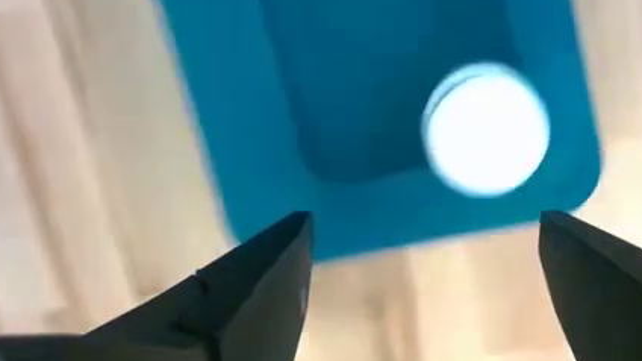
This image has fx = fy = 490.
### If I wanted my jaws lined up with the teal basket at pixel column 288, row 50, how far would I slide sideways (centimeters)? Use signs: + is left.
6

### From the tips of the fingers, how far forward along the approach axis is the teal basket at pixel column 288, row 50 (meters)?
0.13

